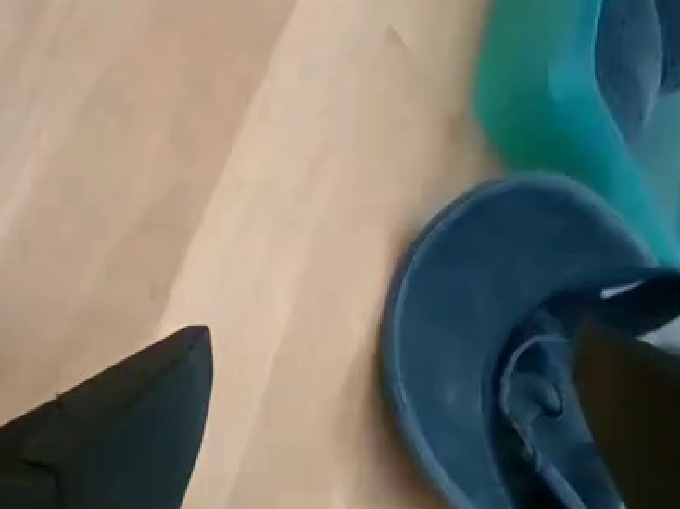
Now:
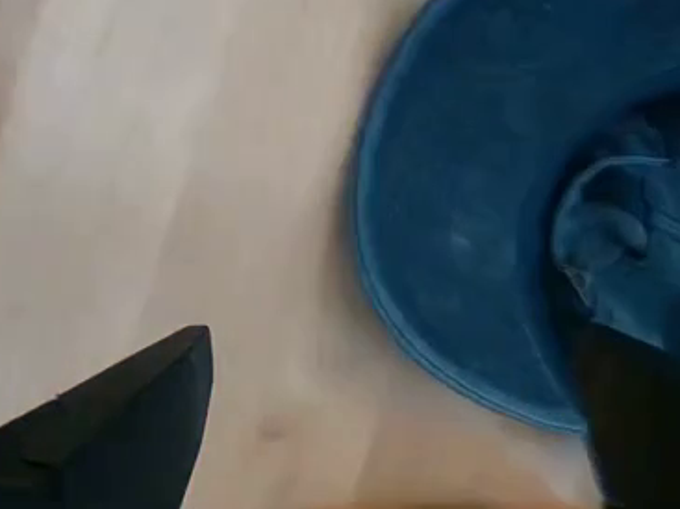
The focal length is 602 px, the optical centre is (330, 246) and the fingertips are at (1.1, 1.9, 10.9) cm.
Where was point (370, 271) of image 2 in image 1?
[407, 408]
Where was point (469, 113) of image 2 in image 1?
[455, 298]
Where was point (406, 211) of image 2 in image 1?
[421, 367]
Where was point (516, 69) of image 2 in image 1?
[483, 269]
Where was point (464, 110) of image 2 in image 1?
[452, 295]
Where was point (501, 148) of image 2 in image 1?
[472, 325]
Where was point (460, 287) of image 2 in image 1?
[455, 432]
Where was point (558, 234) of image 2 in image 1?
[504, 393]
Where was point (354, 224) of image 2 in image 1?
[391, 370]
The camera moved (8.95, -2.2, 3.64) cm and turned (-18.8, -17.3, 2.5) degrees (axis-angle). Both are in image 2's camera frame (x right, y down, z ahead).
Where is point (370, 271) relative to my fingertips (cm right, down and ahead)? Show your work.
In image 1: (407, 408)
Lens distortion: small
Corrected for the turn = (407, 408) rotated by (18.8, 17.3, -2.5) degrees = (604, 203)
Parallax in x = 604 - 370 = 234 px
Pixels from centre = 604 - 330 = 274 px
Depth = (focal length * move right - pixels from centre * move ahead) / parallax = (602 * 8.95 - 274 * 3.64) / 234 = (5387.9 - 997.36) / 234 = 4390.54 / 234 = 18.8 cm
Right of the camera = (x - centre x) * depth / focal length = (370 - 330) * 18.8 / 602 = 1.2 cm
Down from the camera = (y - centre y) * depth / focal length = (271 - 246) * 18.8 / 602 = 0.8 cm
From the fingertips = (right, down, depth) - fingertips = (1.2, 0.8, 18.8) - (1.1, 1.9, 10.9) = (0.1, -1.1, 7.9) cm
Between the fingers? no
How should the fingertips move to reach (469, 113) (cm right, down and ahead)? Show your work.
In image 1: (455, 298)
Lens distortion: small
Corrected for the turn = (455, 298) rotated by (18.8, 17.3, -2.5) degrees = (671, 79)
Parallax in x = 671 - 469 = 202 px
Pixels from centre = 671 - 330 = 341 px
Depth = (focal length * move right - pixels from centre * move ahead) / parallax = (602 * 8.95 - 341 * 3.64) / 202 = (5387.9 - 1241.24) / 202 = 4146.66 / 202 = 20.5 cm
Right of the camera = (x - centre x) * depth / focal length = (469 - 330) * 20.5 / 602 = 4.7 cm
Down from the camera = (y - centre y) * depth / focal length = (113 - 246) * 20.5 / 602 = -4.5 cm
From the fingertips = (right, down, depth) - fingertips = (4.7, -4.5, 20.5) - (1.1, 1.9, 10.9) = (3.6, -6.4, 9.6) cm
Between the fingers? no
